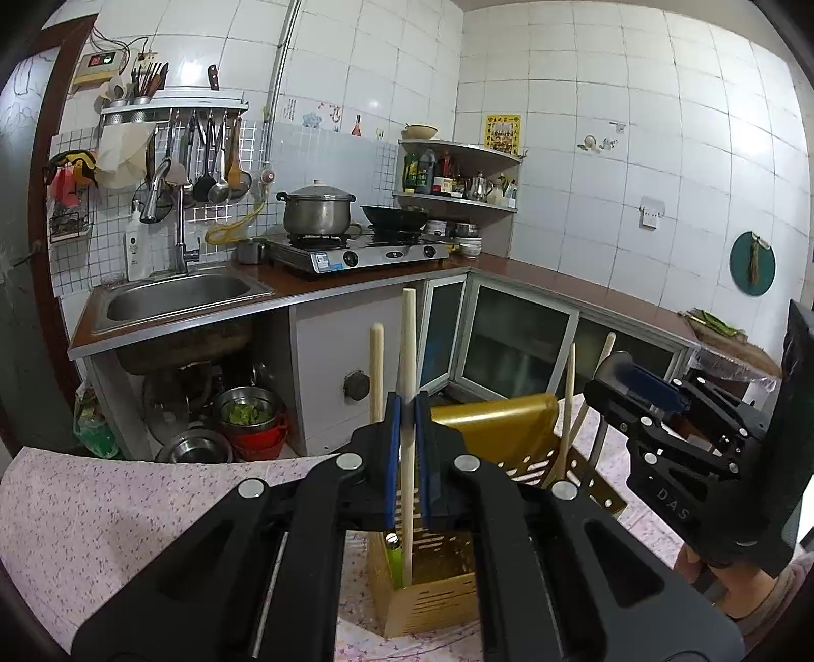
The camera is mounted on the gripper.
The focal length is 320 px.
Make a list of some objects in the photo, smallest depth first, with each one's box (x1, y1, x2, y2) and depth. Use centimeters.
gold plastic basket: [368, 394, 627, 638], 18.2 cm
stainless steel sink: [93, 265, 272, 333], 82.1 cm
black ladle: [192, 115, 216, 203], 84.1 cm
stainless steel pot: [156, 428, 234, 463], 84.8 cm
gas stove: [269, 233, 449, 274], 88.6 cm
red plastic bucket: [228, 414, 288, 461], 94.2 cm
stainless steel pot: [276, 180, 356, 236], 97.3 cm
stainless steel pot: [213, 387, 282, 436], 101.9 cm
stainless steel pot: [236, 238, 270, 265], 107.9 cm
black wok: [361, 205, 428, 232], 127.9 cm
stainless steel pot: [452, 222, 479, 238], 185.4 cm

